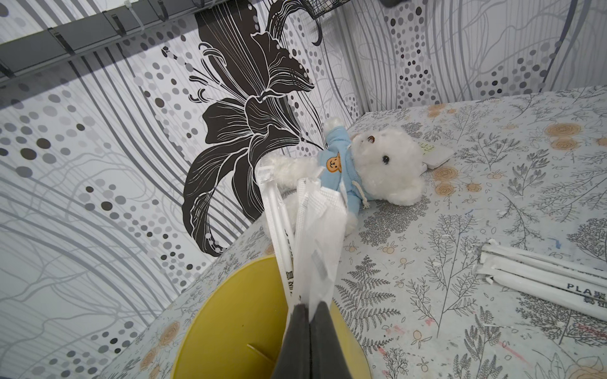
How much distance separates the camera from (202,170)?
48.0 centimetres

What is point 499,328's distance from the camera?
0.212 meters

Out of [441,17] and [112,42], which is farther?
[441,17]

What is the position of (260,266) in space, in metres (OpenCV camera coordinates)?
(-0.040, 0.061, 0.186)

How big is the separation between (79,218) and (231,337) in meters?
0.377

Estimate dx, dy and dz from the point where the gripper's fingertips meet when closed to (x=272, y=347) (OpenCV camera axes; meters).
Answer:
(-0.037, 0.102, 0.126)

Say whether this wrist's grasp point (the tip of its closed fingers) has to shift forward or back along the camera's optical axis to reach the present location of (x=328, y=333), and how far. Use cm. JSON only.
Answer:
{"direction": "back", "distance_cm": 2.3}

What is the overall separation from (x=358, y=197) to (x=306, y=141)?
32.7 centimetres

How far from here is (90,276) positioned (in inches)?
15.09

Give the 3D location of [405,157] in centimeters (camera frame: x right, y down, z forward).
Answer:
(15.7, -5.0, 34.4)

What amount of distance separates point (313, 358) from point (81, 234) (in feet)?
1.628

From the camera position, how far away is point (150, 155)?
0.416 m

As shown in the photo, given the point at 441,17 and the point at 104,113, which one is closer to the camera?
the point at 104,113

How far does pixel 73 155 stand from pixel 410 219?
56.0 cm

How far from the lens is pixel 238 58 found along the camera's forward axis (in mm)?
494

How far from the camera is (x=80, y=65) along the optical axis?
13.35 inches

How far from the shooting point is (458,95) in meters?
0.592

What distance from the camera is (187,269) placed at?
0.485 m

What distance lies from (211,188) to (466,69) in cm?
69.3

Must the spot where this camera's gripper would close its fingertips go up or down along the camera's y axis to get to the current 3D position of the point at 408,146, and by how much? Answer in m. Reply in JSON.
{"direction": "up", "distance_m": 0.119}

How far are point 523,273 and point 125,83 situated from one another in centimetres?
62.8

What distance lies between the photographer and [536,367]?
0.184 m

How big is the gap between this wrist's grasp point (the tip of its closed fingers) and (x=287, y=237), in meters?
0.075

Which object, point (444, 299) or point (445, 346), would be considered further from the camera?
point (444, 299)

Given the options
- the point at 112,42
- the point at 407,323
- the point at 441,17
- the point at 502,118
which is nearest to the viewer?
the point at 407,323

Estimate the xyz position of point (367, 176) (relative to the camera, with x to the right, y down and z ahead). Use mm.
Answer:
(100, -23, 354)

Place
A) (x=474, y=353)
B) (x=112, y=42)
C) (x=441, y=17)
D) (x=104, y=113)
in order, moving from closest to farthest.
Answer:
1. (x=474, y=353)
2. (x=112, y=42)
3. (x=104, y=113)
4. (x=441, y=17)
